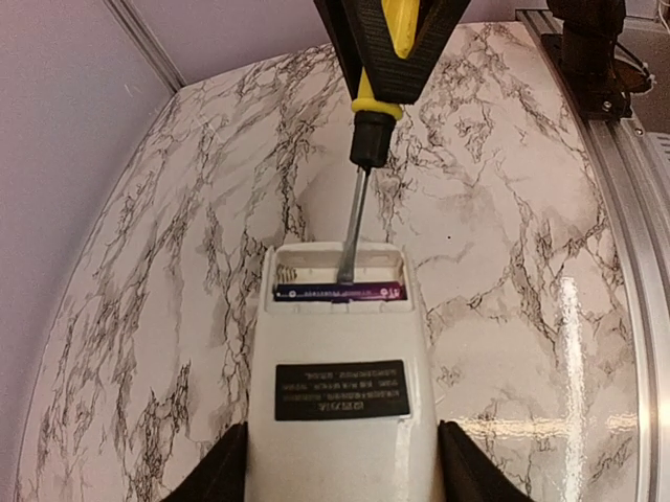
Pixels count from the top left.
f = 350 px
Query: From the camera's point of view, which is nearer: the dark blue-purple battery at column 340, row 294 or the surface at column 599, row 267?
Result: dark blue-purple battery at column 340, row 294
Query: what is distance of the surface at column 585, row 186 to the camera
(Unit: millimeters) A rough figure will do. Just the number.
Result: 272
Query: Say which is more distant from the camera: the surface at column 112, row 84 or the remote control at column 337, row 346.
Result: surface at column 112, row 84
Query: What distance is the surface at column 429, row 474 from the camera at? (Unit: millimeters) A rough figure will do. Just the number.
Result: 78
